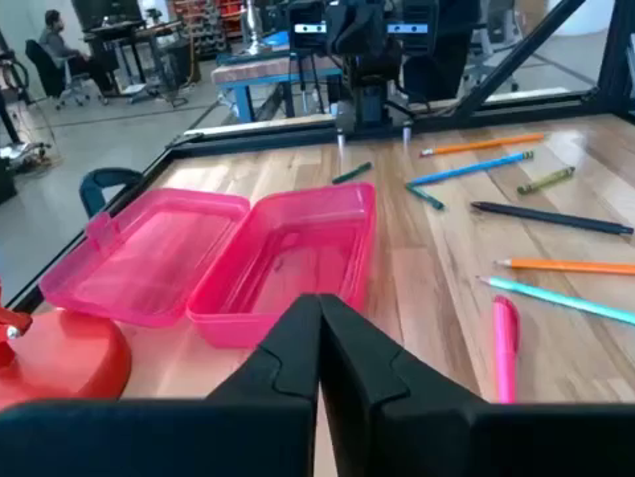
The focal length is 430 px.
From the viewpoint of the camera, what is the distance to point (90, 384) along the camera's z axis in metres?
0.285

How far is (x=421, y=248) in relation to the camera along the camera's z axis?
1.416 feet

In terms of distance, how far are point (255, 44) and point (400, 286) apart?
5.923ft

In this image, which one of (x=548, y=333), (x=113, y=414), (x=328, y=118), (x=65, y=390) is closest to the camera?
(x=113, y=414)

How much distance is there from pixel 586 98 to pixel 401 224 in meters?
0.443

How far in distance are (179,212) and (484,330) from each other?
1.233 ft

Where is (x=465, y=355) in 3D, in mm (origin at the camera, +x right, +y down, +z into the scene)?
(103, 82, 309)

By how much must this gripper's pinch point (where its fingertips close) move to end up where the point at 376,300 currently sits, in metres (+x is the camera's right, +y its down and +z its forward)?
(0.049, 0.033, 0.262)

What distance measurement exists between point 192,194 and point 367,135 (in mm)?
332

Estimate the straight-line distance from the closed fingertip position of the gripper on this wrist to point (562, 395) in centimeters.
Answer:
23.6

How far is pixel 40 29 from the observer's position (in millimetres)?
4504

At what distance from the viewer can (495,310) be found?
13.22 inches

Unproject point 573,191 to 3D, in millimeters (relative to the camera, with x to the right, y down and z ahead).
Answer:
(282, -52, 496)

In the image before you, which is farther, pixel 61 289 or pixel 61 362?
pixel 61 289

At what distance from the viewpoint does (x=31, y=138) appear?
4027mm

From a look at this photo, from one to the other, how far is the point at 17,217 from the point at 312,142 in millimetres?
2837

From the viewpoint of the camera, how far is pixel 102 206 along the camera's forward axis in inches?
24.80

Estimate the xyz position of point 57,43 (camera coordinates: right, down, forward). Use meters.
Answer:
(-2.927, -2.202, 4.575)

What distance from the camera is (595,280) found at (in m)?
0.364

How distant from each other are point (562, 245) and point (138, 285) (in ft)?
1.347

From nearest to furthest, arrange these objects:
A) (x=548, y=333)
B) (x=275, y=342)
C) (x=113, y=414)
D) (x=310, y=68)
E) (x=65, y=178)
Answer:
(x=113, y=414) → (x=275, y=342) → (x=548, y=333) → (x=310, y=68) → (x=65, y=178)

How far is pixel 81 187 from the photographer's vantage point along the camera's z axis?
61.8 centimetres

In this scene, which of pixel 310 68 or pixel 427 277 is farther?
pixel 310 68

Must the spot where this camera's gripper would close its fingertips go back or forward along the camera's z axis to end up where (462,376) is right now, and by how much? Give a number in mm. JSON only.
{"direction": "forward", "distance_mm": 183}

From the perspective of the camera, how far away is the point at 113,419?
0.033m

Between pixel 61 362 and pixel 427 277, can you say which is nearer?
pixel 61 362

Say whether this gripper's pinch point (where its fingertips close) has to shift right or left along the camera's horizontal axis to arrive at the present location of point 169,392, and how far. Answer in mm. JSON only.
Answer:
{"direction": "left", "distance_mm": 109}
